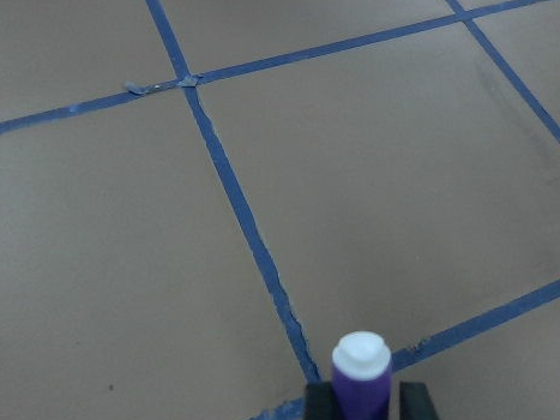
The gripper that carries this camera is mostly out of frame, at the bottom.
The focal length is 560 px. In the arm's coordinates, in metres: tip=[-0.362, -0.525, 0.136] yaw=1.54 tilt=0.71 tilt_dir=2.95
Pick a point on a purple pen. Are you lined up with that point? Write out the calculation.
Purple pen: at (360, 355)
Spot straight below the gripper: (365, 416)
Error right in the image ≈ -0.004 m
Error up in the image ≈ 0.010 m
Image right, in the arm's axes = (cos(yaw), sin(yaw)) = (cos(1.54), sin(1.54)) = (0.031, 1.000)
Image up, in the arm's axes = (-sin(yaw), cos(yaw)) = (-1.000, 0.031)
Move = error right · image right + error up · image up = -0.004 · (0.031, 1.000) + 0.010 · (-1.000, 0.031) = (-0.010, -0.004) m
Goal = tip + move = (-0.362, -0.525) + (-0.010, -0.004) = (-0.372, -0.529) m
Distance to move = √((-0.010)² + (-0.004)²) = 0.011 m
Lined up (within 0.02 m)? 0.011 < 0.02, so yes
